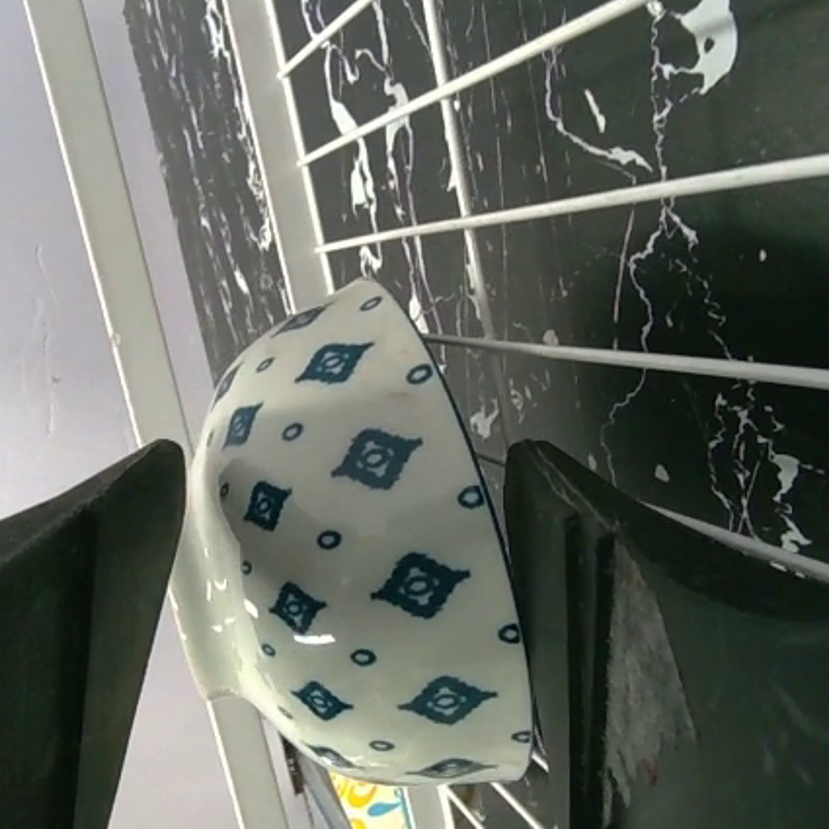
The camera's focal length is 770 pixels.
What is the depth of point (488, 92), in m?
0.213
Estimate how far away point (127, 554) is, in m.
0.112
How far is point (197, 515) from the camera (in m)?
0.153
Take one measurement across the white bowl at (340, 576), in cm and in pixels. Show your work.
Actual size: about 9.3 cm
Edge pixels: (287, 320), (381, 782)
Size in the image = sqrt((381 - 287)^2 + (782 - 320)^2) = 471 px
